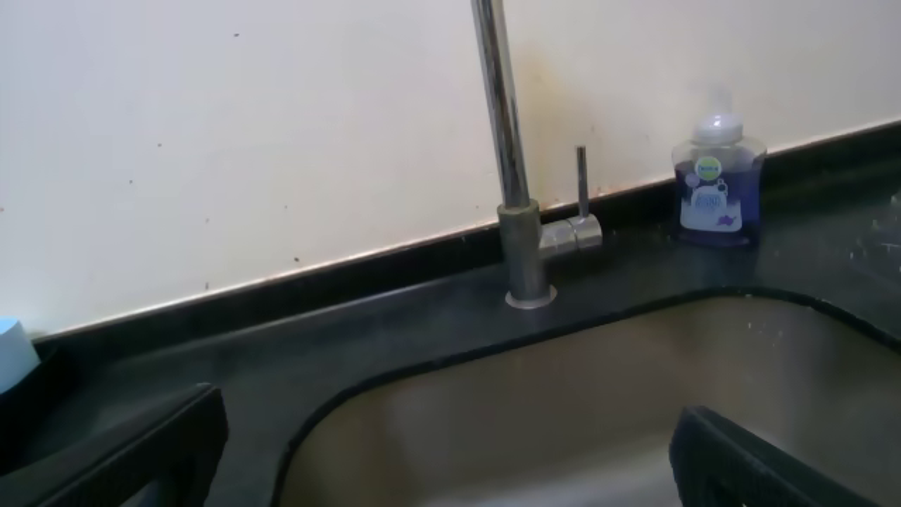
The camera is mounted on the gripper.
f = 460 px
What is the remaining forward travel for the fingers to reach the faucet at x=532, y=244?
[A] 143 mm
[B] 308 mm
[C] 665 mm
B
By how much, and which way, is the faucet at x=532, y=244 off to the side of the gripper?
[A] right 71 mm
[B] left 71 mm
A
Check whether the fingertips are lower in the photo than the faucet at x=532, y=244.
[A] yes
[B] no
A
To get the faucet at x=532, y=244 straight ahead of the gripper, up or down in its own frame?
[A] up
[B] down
B
